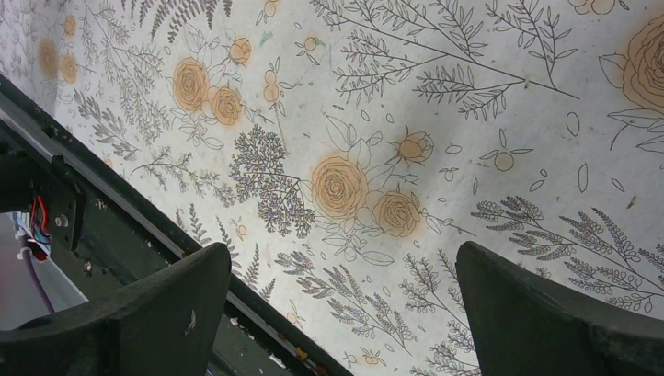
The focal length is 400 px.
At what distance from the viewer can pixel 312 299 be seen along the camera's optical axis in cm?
26.9

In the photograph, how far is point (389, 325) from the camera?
239 mm

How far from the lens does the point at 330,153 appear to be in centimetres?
24.6

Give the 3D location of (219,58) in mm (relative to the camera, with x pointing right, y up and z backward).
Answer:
(-79, 91, -284)

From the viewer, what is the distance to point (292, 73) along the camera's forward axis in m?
0.252

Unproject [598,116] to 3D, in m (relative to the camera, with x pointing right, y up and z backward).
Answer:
(0.116, 0.031, -0.169)

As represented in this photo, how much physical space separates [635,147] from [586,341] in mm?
135

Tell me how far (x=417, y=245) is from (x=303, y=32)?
145 millimetres

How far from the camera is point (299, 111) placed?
254mm

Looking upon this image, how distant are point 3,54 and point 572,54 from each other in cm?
56.8

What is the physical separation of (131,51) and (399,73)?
24.3 centimetres

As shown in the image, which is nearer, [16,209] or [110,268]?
[110,268]

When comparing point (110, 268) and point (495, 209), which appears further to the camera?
point (110, 268)

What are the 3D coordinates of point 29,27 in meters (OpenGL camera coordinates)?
(-0.311, 0.166, -0.422)

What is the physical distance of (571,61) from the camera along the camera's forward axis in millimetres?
172

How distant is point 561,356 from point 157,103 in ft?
1.083

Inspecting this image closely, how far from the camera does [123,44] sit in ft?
1.120

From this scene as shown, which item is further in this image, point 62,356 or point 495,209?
point 495,209

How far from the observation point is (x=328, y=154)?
246mm

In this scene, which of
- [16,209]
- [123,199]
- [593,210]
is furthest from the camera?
[16,209]

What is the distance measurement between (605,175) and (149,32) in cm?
32.7

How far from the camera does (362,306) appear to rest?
0.248m

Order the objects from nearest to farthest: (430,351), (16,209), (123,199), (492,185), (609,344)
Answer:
(609,344)
(492,185)
(430,351)
(123,199)
(16,209)
